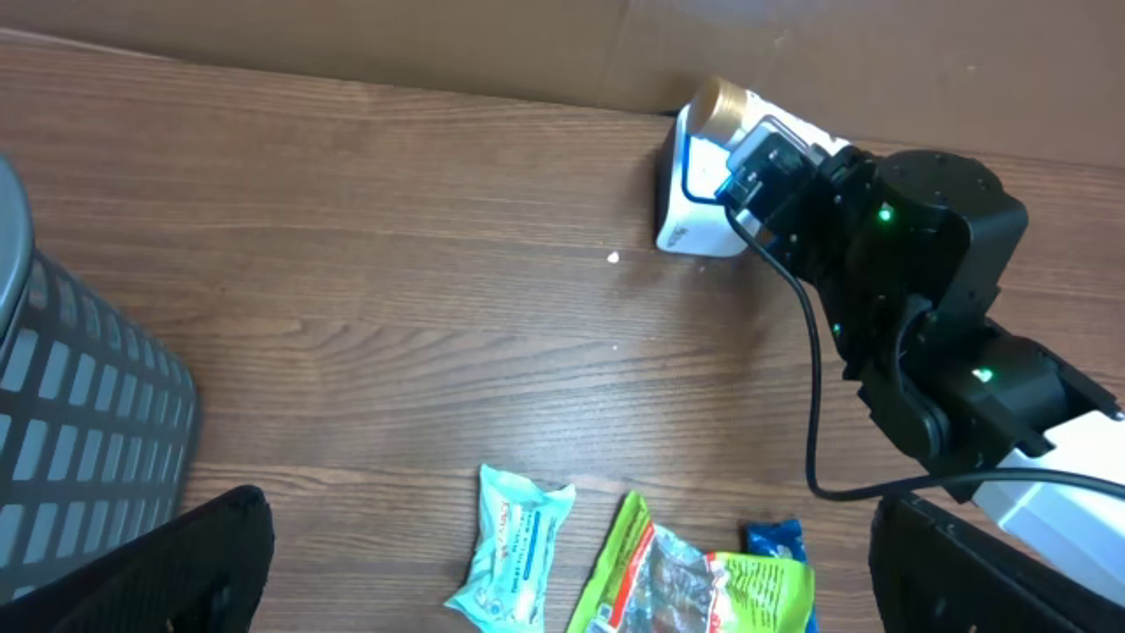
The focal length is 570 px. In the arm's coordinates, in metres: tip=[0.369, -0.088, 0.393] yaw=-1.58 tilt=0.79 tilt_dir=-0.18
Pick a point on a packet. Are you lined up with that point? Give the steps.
Packet: pixel (501, 596)
Going straight down, the gripper lands at: (481, 508)
Error right in the image ≈ 0.018 m
Error up in the image ≈ -0.062 m
Image right, in the arm's axes = (cos(yaw), sin(yaw)) = (cos(-1.58), sin(-1.58)) = (-0.009, -1.000)
Image up, in the arm's axes = (-sin(yaw), cos(yaw)) = (1.000, -0.009)
Move = error right × image right + error up × image up = 0.018 × (-0.009, -1.000) + (-0.062) × (1.000, -0.009) = (-0.062, -0.017) m
Target = tip + move = (0.369, -0.088) + (-0.062, -0.017) = (0.307, -0.105) m
Length of the move = √((-0.062)² + (-0.017)²) = 0.064 m
Lined up (within 0.02 m)? 0.064 ≥ 0.02, so no
